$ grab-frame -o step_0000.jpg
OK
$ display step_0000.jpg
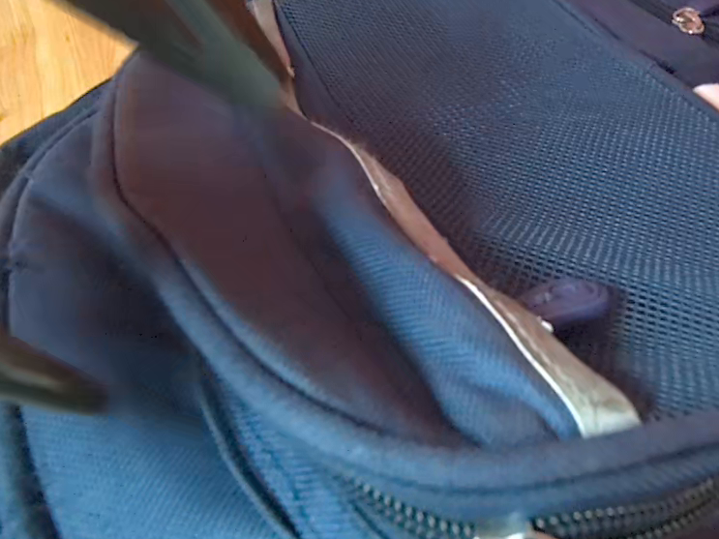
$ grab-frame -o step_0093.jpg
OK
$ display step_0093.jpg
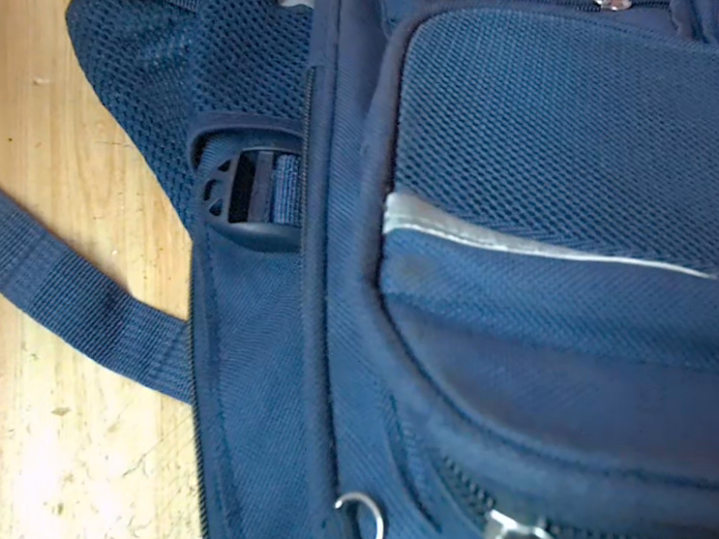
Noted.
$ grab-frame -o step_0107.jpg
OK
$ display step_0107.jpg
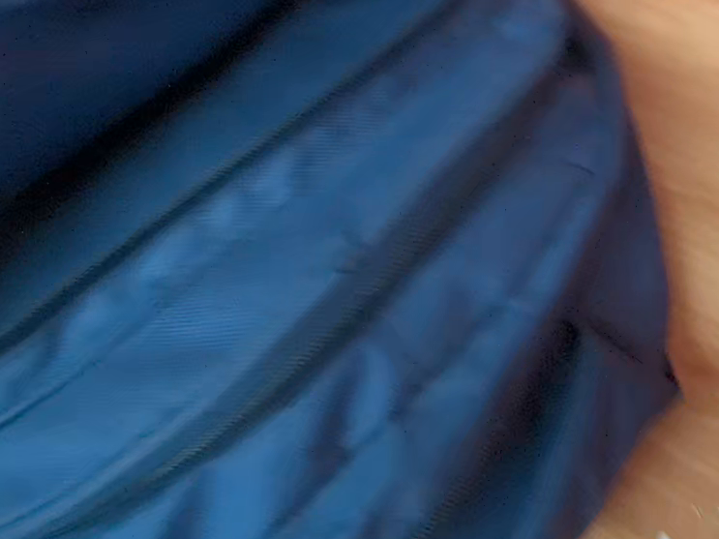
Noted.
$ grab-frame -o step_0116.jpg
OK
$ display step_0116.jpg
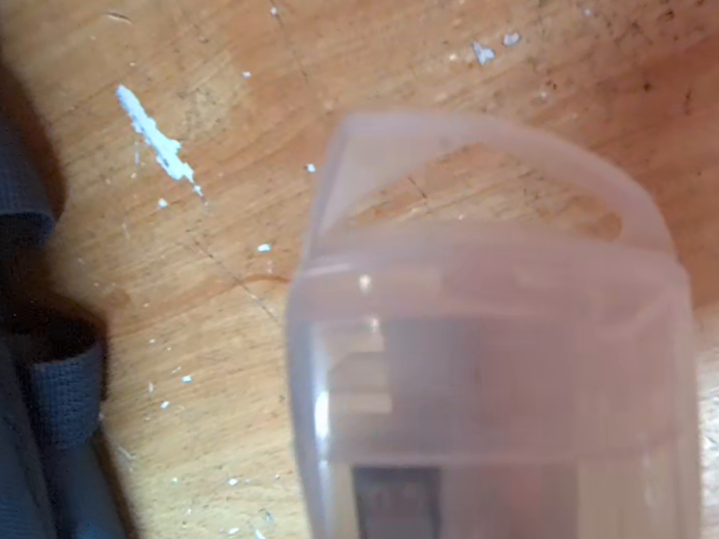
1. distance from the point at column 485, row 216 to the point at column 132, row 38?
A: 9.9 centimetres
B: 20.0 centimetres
A
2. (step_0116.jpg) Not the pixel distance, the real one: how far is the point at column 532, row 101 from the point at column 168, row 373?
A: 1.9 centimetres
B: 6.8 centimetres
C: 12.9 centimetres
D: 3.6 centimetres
C
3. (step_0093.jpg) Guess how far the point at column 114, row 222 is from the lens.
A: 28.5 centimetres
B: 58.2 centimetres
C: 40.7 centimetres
A
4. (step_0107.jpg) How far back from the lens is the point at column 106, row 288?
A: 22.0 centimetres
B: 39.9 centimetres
A
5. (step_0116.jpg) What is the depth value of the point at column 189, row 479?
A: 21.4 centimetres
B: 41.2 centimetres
A
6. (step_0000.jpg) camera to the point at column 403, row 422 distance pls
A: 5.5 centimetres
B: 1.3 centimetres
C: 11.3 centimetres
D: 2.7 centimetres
C
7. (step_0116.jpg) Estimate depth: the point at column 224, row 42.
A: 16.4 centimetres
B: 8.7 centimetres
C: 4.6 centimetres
A
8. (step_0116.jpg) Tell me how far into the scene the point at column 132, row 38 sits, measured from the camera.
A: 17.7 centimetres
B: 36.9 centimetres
A
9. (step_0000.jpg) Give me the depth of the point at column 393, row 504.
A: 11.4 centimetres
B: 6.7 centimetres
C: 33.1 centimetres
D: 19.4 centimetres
A
